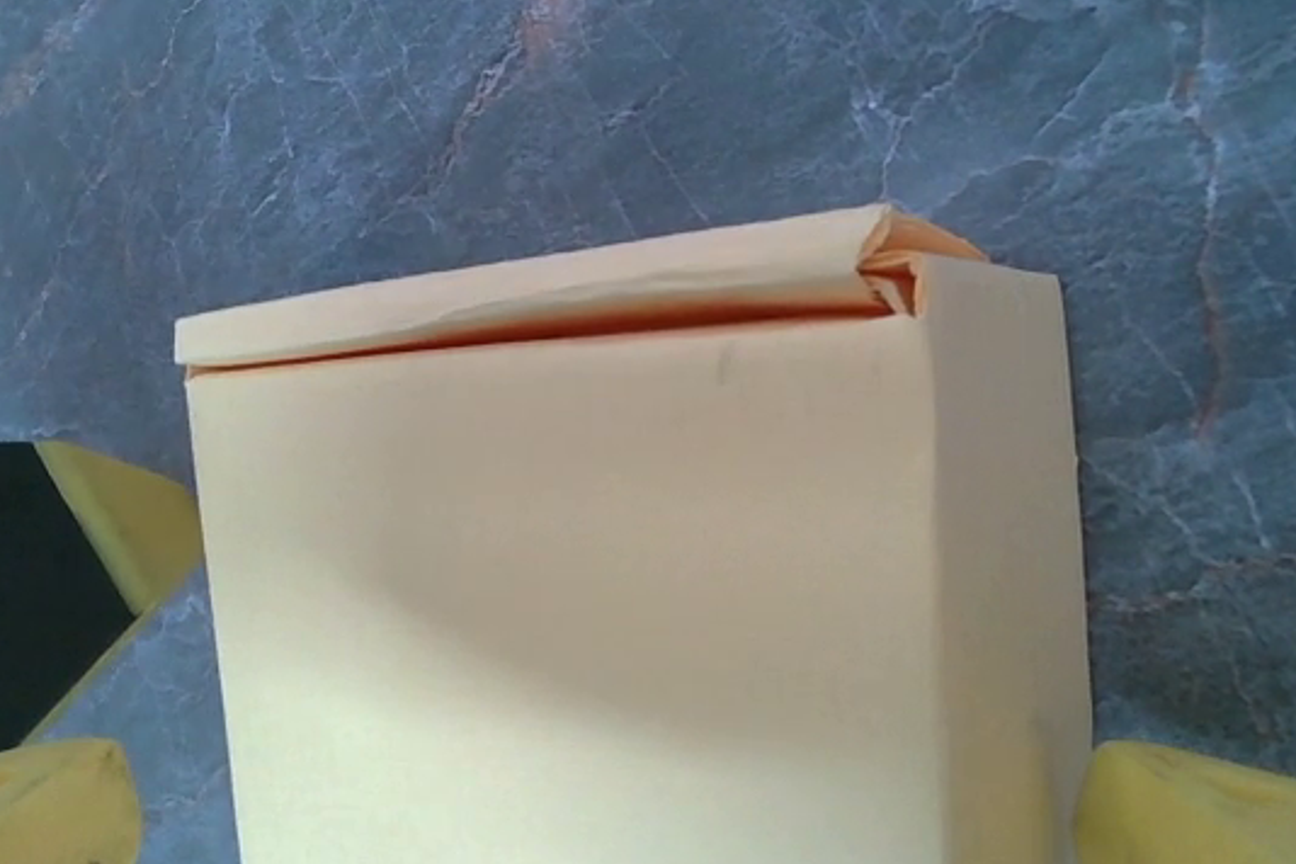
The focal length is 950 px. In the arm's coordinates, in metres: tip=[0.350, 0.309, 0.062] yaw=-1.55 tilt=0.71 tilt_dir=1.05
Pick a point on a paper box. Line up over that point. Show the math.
Paper box: at (649, 576)
Where the gripper would land: (605, 785)
Error right in the image ≈ 0.005 m
Error up in the image ≈ 0.022 m
Image right, in the arm's axes = (cos(yaw), sin(yaw)) = (cos(-1.55), sin(-1.55)) = (0.021, -1.000)
Image up, in the arm's axes = (-sin(yaw), cos(yaw)) = (1.000, 0.021)
Move = error right × image right + error up × image up = 0.005 × (0.021, -1.000) + 0.022 × (1.000, 0.021) = (0.022, -0.005) m
Goal = tip + move = (0.350, 0.309) + (0.022, -0.005) = (0.372, 0.304) m
Length of the move = √(0.022² + (-0.005)²) = 0.023 m
Lined up before the move (within 0.02 m)? 0.023 ≥ 0.02, so no
